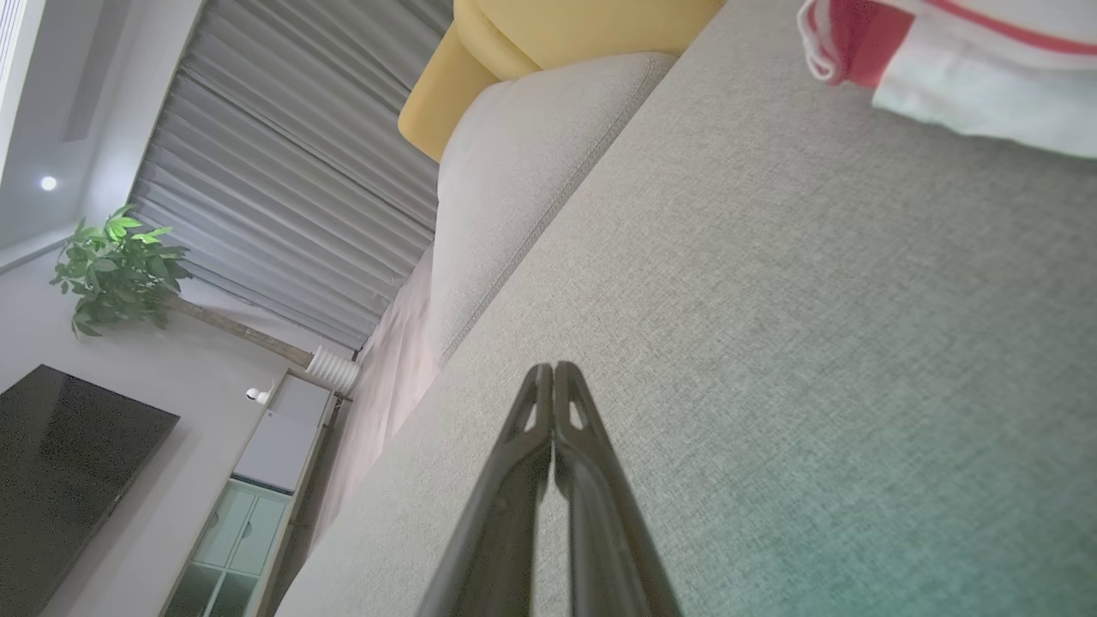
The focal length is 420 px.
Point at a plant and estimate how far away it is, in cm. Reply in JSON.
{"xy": [116, 274], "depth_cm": 254.1}
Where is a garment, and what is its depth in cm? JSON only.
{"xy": [943, 59], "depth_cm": 11.2}
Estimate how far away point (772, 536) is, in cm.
12.2
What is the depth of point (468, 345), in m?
0.404
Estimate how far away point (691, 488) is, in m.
0.147
